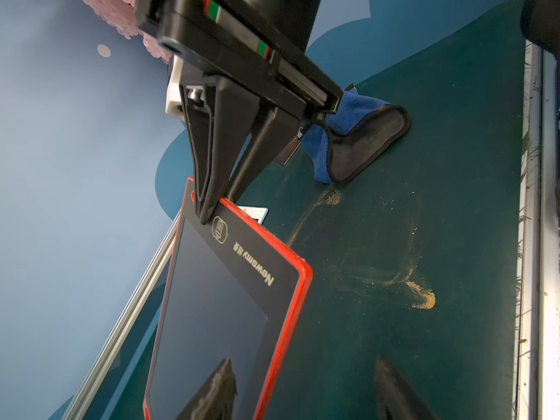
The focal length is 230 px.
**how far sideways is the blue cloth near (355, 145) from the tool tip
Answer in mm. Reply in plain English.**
For the fingers to line up with the blue cloth, the hand should shift 90 mm to the right.

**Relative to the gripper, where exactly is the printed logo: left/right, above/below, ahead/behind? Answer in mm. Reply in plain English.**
My fingers reach the printed logo once I move 48 mm to the left, 26 mm up and 57 mm forward.

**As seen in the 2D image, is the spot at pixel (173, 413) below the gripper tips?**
Yes.

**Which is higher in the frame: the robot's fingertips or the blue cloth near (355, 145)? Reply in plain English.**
The blue cloth near (355, 145) is higher in the frame.

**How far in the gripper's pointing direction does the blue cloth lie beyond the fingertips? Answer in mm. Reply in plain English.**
Along where the gripper points, the separation between its tips and the blue cloth is 348 mm.

